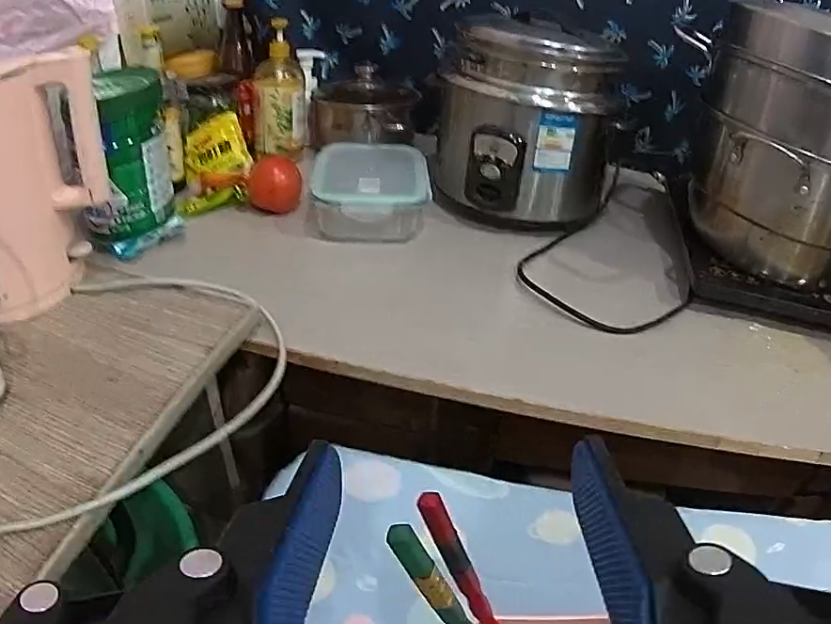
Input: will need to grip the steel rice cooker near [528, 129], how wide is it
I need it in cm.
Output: Somewhere near 22.6 centimetres.
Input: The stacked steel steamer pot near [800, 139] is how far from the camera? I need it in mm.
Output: Close to 535 millimetres.
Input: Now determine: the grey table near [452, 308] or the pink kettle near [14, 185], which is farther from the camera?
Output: the grey table
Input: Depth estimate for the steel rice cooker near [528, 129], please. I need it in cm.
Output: Its depth is about 68.0 centimetres.
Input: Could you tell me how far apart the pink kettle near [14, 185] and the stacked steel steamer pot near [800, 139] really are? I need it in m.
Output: roughly 0.797 metres
